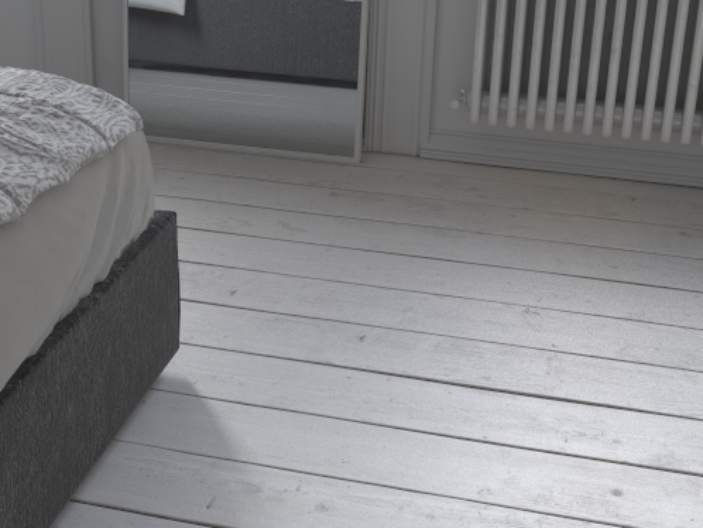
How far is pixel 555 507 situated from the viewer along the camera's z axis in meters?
2.00

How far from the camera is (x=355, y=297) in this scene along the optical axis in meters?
2.63

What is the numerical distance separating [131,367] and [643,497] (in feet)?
2.80

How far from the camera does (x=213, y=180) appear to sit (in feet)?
10.5

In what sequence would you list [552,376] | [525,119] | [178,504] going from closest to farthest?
1. [178,504]
2. [552,376]
3. [525,119]

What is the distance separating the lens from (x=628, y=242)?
2927mm

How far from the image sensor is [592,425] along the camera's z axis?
222cm

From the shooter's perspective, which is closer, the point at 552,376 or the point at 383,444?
the point at 383,444

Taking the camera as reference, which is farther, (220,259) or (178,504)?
(220,259)

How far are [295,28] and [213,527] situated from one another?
1.66 meters

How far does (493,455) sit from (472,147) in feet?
4.58

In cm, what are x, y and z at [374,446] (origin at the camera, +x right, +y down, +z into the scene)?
(4, 31, 213)

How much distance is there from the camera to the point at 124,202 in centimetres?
198

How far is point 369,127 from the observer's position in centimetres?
339

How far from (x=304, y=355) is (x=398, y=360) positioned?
18 centimetres

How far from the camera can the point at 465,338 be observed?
248cm

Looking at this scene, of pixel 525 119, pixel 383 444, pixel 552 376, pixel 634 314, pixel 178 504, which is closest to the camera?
pixel 178 504

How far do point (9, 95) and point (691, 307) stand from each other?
148 cm

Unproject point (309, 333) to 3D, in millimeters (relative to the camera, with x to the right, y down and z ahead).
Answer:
(-83, 137, 2475)

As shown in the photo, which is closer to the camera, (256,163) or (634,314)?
(634,314)

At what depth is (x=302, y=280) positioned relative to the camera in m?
2.69

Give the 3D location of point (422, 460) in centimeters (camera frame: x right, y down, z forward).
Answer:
(12, 32, 210)

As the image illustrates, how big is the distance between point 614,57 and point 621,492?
1356mm
